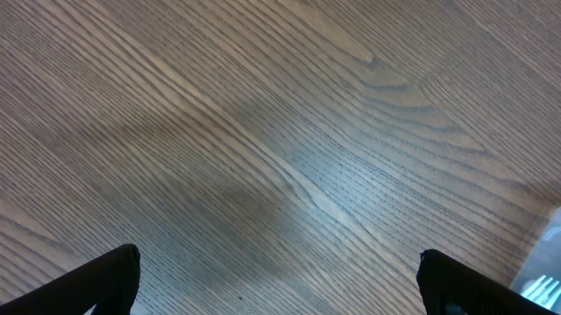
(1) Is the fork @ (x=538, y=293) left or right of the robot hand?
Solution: Right.
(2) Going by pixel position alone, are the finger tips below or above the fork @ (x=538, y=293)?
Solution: Above.
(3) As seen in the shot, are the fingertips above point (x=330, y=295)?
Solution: Yes.
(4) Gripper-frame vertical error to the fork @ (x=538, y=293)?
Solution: Down by 14.6 centimeters.
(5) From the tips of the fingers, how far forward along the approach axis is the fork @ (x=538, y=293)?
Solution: 10.2 centimeters.
